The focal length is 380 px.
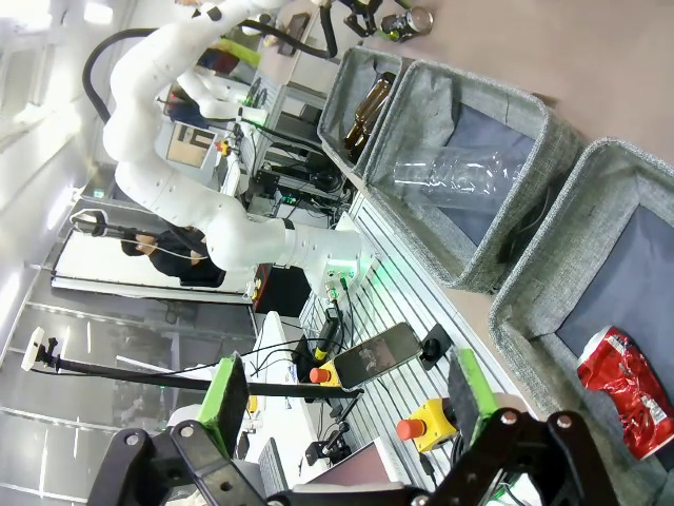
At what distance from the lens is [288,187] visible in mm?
2384

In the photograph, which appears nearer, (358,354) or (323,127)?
(358,354)

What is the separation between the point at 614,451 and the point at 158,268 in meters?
2.73

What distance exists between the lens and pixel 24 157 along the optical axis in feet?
7.67

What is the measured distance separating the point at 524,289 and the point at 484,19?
45.8 cm

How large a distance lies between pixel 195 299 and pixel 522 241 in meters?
3.67

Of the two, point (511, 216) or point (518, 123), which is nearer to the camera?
point (511, 216)

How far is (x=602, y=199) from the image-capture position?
310mm

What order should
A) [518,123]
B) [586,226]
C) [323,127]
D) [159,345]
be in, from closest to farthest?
1. [586,226]
2. [518,123]
3. [323,127]
4. [159,345]

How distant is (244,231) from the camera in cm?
87.2

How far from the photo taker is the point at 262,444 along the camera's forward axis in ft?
3.89

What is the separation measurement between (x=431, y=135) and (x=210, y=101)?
185.5 centimetres

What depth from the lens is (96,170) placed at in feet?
14.70

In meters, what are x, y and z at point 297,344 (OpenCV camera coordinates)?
(-0.125, 0.260, 1.175)

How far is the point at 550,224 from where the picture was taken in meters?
0.30

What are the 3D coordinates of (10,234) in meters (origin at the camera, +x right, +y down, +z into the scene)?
(-2.775, -0.226, 2.383)

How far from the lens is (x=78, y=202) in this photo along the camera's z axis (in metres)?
3.89

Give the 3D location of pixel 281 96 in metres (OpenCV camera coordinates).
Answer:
(-0.322, -0.949, 2.054)

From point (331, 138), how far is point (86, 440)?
2.98 m

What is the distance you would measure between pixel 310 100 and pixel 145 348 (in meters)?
2.57

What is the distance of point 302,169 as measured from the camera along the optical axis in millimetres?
2467

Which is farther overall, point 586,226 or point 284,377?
point 284,377

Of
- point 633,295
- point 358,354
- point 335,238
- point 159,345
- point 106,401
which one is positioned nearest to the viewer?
point 633,295
